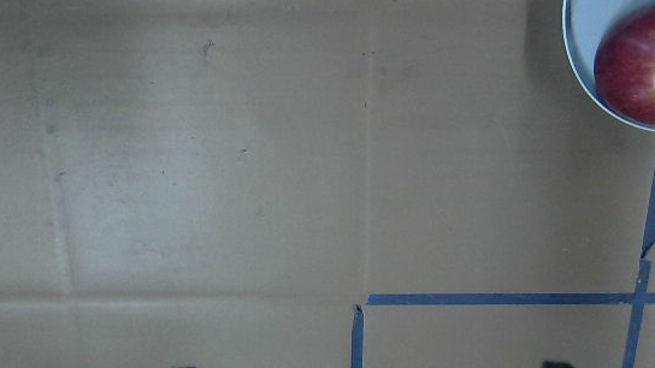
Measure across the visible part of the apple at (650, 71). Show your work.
Actual size ~ 7.5 cm
Endpoints: (650, 7), (650, 123)
Size in pixels = 123 - 7 = 116 px
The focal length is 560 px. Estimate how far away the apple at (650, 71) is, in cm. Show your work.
Distance from the camera = focal length * actual size / size in pixels = 560 * 7.5 / 116 = 36.2 cm
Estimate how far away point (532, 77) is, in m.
0.417
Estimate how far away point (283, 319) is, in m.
0.470
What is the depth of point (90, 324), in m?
0.470
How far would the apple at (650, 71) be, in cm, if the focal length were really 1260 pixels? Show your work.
Distance from the camera = focal length * actual size / size in pixels = 1260 * 7.5 / 116 = 81.5 cm
